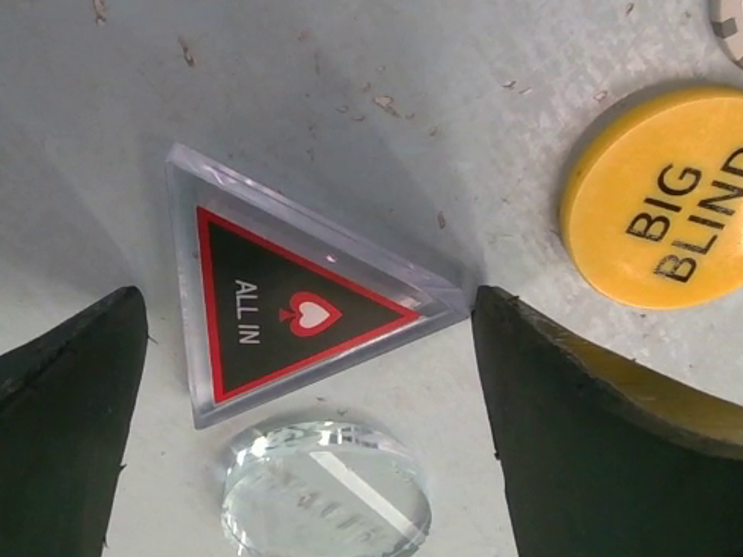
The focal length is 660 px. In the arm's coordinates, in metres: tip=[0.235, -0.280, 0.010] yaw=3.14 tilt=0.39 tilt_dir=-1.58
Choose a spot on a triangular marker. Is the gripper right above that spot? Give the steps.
Triangular marker: at (304, 299)
Spot straight below the gripper: (307, 300)
Gap right in the image: about 0.000 m
Gap up in the image: about 0.004 m
Image right, in the arm's axes = (cos(yaw), sin(yaw)) = (cos(3.14), sin(3.14)) = (-1.000, 0.002)
Image up, in the arm's axes = (-sin(yaw), cos(yaw)) = (-0.002, -1.000)
Move = gap right * image right + gap up * image up = 0.000 * (-1.000, 0.002) + 0.004 * (-0.002, -1.000) = (0.000, -0.004) m
New position = tip + move = (0.235, -0.280) + (0.000, -0.004) = (0.235, -0.284) m
Distance to move = sqrt(0.000^2 + (-0.004)^2) = 0.004 m
Lined up (within 0.02 m)? 0.004 < 0.02, so yes
